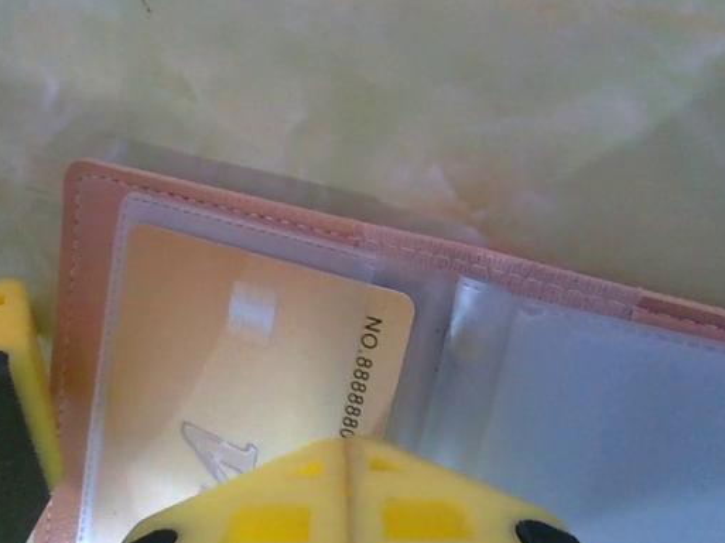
A straight line from the spot at pixel (161,67) to the gold credit card at (232,361) would be 5.8 cm long.
A straight line from the card holder at (92,333) to the spot at pixel (88,161) would be 3.5 cm long.
A straight line from the spot at pixel (7,229) to the spot at pixel (564,75) would be 11.7 cm long.
A straight line from the spot at pixel (190,108) to the spot at pixel (190,359) would be 4.8 cm long.
The distance from the camera to the gold credit card at (232,361) comes out to 10.2 cm.
From where the picture was taken, the card holder at (92,333) is about 10.9 cm away.
The distance from the camera to the spot at pixel (161,67) comes out to 10.2 cm.
The distance between the lens and the spot at pixel (88,161) is 10.7 cm.
